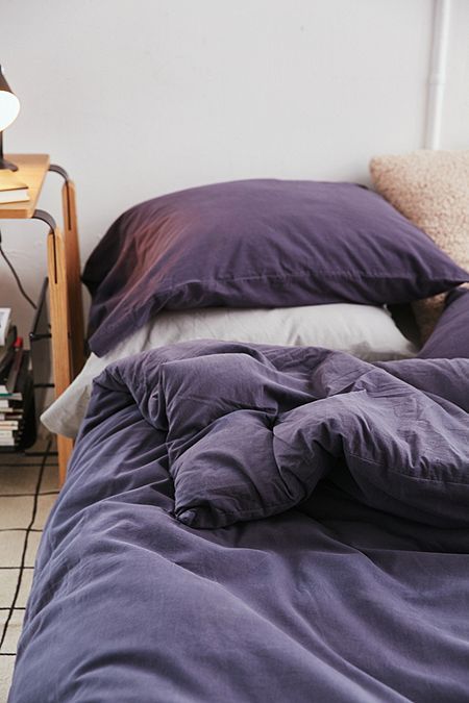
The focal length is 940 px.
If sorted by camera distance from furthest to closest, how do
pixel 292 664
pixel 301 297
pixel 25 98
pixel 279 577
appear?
pixel 25 98, pixel 301 297, pixel 279 577, pixel 292 664

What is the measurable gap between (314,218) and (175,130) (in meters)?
0.55

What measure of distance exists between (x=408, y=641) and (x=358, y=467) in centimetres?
23

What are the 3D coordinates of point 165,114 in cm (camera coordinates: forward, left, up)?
(220, 16, 55)

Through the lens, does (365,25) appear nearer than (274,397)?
No

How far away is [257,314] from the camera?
1.77m

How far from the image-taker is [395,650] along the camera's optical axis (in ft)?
3.26

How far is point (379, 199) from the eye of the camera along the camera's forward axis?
201 cm

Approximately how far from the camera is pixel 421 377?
4.59 feet

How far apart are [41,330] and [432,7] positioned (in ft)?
3.79

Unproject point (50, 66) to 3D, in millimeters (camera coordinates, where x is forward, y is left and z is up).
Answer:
(2141, 418, 649)

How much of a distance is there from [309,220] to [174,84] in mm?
584

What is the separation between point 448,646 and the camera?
0.99m

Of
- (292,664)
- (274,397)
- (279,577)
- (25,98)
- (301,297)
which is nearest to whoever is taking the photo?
(292,664)

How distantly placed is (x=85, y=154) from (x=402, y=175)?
736 millimetres

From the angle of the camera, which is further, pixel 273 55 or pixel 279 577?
pixel 273 55

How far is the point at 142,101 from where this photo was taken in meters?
2.18

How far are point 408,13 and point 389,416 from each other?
1264mm

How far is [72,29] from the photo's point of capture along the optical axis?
6.95 ft

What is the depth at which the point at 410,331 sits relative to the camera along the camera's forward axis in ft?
6.45

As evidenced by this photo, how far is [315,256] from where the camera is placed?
178 centimetres

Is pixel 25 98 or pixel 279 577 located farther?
pixel 25 98

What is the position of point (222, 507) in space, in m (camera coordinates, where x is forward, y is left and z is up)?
(1.18, 0.02, -0.20)
